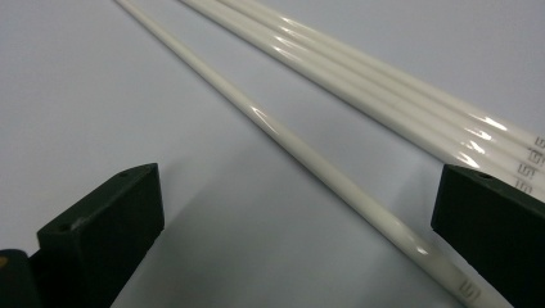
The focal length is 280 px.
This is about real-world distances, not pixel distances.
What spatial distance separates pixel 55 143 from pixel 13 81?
44 mm

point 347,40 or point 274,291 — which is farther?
point 347,40

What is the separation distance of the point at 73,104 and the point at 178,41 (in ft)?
0.181

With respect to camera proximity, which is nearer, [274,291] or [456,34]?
[274,291]

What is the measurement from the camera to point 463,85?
0.411 feet

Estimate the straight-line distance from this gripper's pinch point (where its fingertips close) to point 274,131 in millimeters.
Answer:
19

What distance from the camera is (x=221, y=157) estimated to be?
0.364 ft

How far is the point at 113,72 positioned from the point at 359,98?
0.370ft

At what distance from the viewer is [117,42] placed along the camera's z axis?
13.8 centimetres

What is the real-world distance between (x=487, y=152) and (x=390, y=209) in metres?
0.047

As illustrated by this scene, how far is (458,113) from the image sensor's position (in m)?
0.116

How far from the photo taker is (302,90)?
4.90 inches

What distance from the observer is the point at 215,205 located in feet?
0.337

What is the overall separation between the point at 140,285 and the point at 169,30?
0.118 metres

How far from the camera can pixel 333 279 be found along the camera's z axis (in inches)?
3.62

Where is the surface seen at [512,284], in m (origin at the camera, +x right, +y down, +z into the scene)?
(0.055, 0.030, 0.064)

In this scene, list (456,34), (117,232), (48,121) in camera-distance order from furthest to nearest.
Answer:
(456,34) → (48,121) → (117,232)

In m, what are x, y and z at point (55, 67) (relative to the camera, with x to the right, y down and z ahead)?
(-0.103, -0.041, 0.131)

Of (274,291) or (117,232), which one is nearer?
(117,232)

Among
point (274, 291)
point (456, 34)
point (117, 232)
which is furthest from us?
point (456, 34)

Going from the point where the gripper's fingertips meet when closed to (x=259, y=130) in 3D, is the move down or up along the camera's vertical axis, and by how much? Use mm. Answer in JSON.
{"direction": "up", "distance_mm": 17}

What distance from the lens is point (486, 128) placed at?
113 mm

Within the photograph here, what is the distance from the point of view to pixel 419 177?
10.7 cm

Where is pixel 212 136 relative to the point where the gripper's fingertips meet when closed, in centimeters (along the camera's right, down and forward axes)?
(-3.4, -1.5, 0.2)

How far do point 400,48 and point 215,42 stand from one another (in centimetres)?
9.0

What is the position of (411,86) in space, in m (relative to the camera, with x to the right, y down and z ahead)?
(0.061, -0.030, 0.122)

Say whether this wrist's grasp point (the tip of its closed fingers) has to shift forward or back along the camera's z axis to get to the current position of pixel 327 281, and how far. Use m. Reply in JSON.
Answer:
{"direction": "back", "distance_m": 0.022}
